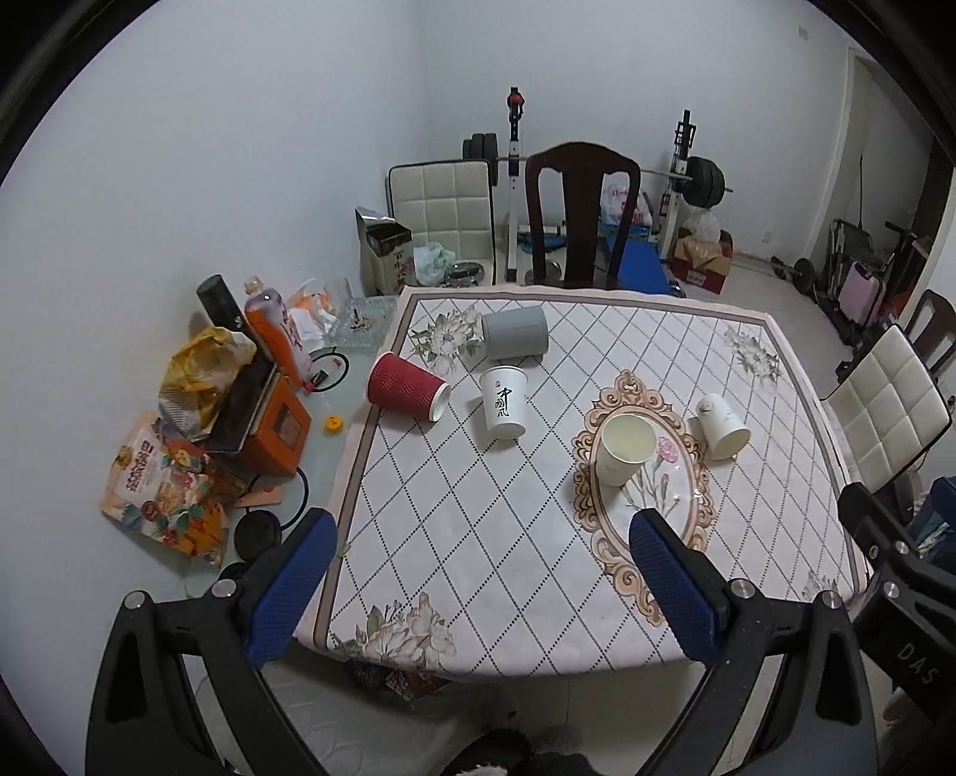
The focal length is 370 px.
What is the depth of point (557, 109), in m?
1.604
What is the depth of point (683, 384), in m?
0.585
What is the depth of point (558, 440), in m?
0.533
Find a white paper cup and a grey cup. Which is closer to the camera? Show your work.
White paper cup: pixel (502, 384), depth ≈ 52.2 cm
Grey cup: pixel (512, 332), depth ≈ 58.3 cm
Comparison: 52.2 < 58.3
Answer: white paper cup
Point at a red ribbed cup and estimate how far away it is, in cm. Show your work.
Pixel: (400, 386)
Opposite edges: (399, 411), (417, 366)
Apparent span = √((417 - 399)² + (411 - 366)²) = 48 px
Physical span ≈ 7.2 cm
Distance = focal length × physical span / apparent span = 370 × 7.2 / 48 = 55.5 cm
